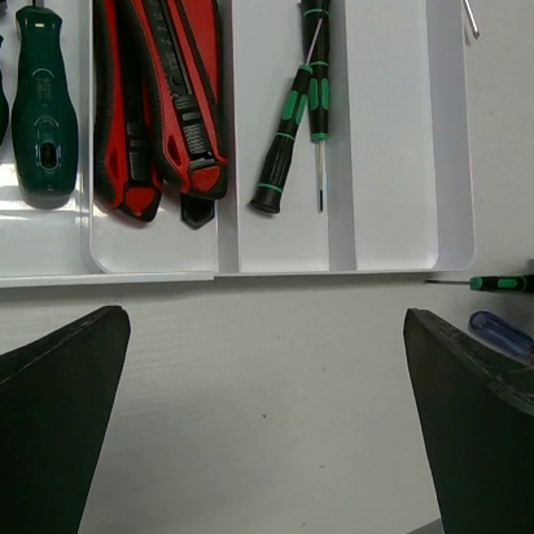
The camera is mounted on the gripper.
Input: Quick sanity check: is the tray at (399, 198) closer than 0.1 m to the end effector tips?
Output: no
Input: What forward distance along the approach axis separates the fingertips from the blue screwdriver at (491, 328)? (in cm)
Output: Roughly 13.6 cm ahead of the tips.
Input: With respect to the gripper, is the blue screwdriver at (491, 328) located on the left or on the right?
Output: Pretty sure it's right.
